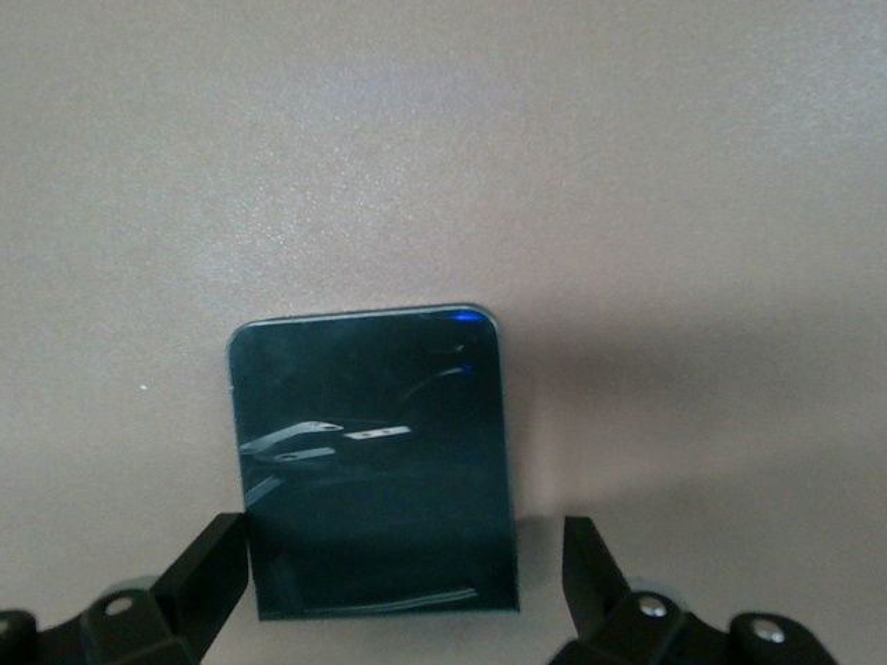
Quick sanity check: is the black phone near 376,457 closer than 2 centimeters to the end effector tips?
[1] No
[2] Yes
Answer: [1] No
